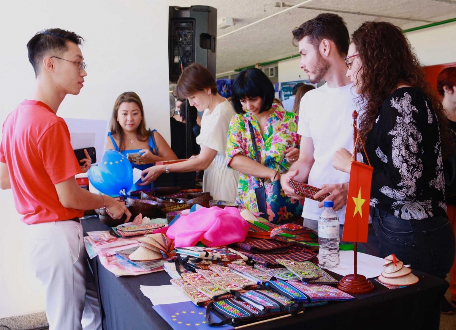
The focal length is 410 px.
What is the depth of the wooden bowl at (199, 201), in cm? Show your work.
Edges: (186, 201), (209, 202)
Actual size ≈ 11.6 cm
Apparent size = √((209 - 186)² + (202 - 201)²) = 23 px
Depth = focal length · actual size / apparent size = 410 · 11.6 / 23 = 206.8 cm
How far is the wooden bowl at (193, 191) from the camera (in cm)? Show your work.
Edges: (180, 191), (202, 190)
Actual size ≈ 13.1 cm
Apparent size = √((202 - 180)² + (191 - 190)²) = 22 px
Depth = focal length · actual size / apparent size = 410 · 13.1 / 22 = 244.1 cm
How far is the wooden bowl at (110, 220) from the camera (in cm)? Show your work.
Edges: (94, 210), (125, 219)
Actual size ≈ 15.1 cm
Apparent size = √((125 - 94)² + (219 - 210)²) = 32 px
Depth = focal length · actual size / apparent size = 410 · 15.1 / 32 = 193.5 cm
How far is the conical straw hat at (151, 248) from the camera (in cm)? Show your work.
Edges: (140, 242), (160, 251)
Actual size ≈ 7.5 cm
Apparent size = √((160 - 140)² + (251 - 242)²) = 22 px
Depth = focal length · actual size / apparent size = 410 · 7.5 / 22 = 139.8 cm
